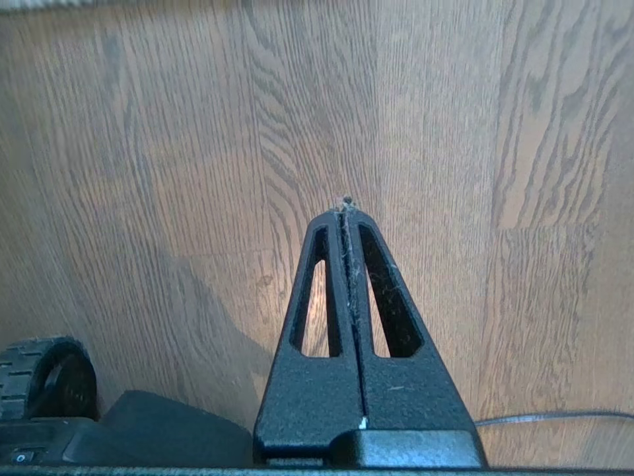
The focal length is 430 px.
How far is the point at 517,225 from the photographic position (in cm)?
47.5

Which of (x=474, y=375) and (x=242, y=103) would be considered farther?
(x=474, y=375)

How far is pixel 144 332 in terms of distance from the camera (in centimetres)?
52.2

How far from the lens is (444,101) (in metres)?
0.430

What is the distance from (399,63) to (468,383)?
395mm

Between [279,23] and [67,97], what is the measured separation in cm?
22.7

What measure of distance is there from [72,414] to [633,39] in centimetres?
70.9

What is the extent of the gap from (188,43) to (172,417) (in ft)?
1.331

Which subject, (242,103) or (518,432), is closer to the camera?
(242,103)

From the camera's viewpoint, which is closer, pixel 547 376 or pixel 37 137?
pixel 37 137

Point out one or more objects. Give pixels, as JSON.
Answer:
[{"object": "thin cable", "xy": [576, 414]}]

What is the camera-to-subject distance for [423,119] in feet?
1.432

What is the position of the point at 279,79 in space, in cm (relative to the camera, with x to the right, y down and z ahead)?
(-3.8, -15.6, 42.2)

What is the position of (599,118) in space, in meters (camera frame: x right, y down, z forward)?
(0.288, -0.122, 0.440)

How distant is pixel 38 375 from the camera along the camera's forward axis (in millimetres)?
432

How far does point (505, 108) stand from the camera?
434 mm

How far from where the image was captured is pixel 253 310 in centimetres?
51.2

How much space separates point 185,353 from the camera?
53.3 cm
